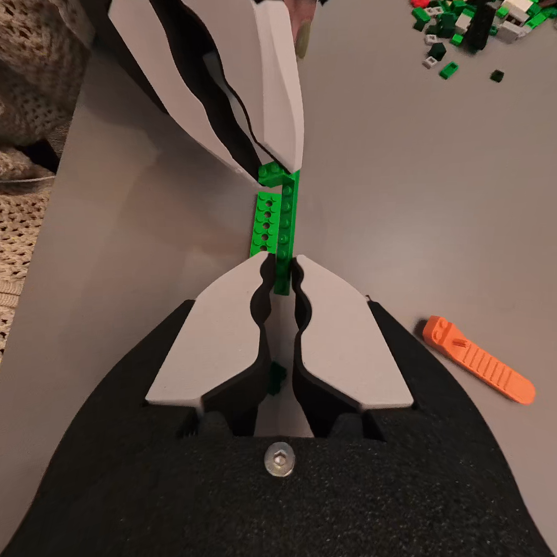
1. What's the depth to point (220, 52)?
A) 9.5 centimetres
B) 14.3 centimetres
A) 9.5 centimetres
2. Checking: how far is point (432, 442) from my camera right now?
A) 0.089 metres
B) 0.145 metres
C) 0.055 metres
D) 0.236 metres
C) 0.055 metres
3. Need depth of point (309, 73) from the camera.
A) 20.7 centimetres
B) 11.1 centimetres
A) 20.7 centimetres
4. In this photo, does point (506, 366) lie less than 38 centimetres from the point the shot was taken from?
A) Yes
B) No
A) Yes
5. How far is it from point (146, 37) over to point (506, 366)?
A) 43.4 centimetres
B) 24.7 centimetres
B) 24.7 centimetres
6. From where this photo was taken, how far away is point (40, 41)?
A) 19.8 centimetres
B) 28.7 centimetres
A) 19.8 centimetres
